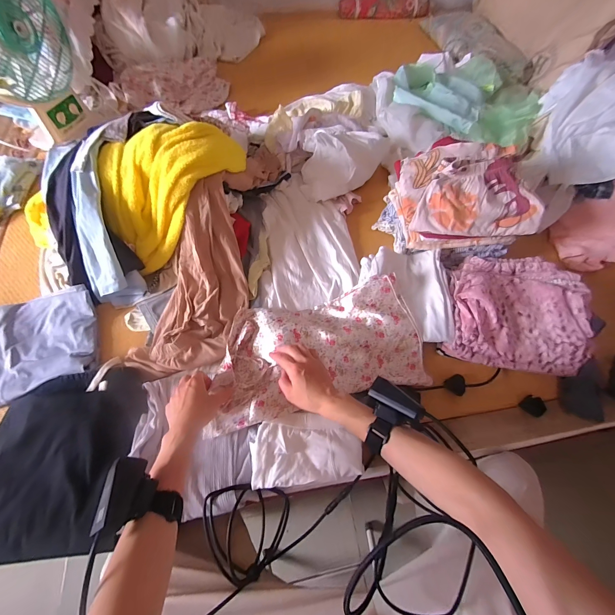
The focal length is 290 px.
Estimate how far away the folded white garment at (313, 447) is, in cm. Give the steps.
Opposite edges: (250, 452), (362, 452)
True size ≈ 18.8 cm
Size in pixels = 362 - 250 = 112 px
Depth = focal length * true size / size in pixels = 290 * 18.8 / 112 = 48.7 cm
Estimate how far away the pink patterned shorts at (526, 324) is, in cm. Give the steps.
Opposite edges: (438, 344), (592, 343)
True size ≈ 31.7 cm
Size in pixels = sqrt((592 - 438)^2 + (344 - 343)^2) = 154 px
Depth = focal length * true size / size in pixels = 290 * 31.7 / 154 = 59.7 cm
